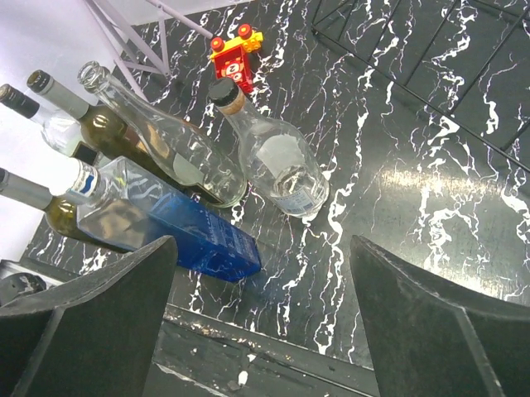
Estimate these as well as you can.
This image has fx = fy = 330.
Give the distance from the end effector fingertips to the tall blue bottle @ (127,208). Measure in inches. 6.8 inches
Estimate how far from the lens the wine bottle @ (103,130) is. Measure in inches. 18.2 inches
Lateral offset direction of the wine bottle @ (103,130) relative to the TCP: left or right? left
